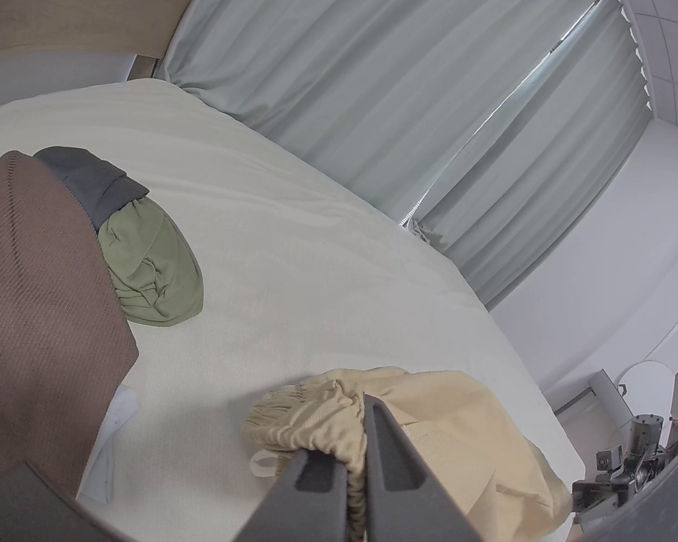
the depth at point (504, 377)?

I'd estimate 59.8 centimeters.

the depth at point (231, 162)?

I'd estimate 52.0 centimeters.

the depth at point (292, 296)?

I'd estimate 32.4 centimeters.

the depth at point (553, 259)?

I'd estimate 158.4 centimeters.

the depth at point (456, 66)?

I'd estimate 82.3 centimeters.

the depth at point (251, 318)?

I'd estimate 25.4 centimeters.

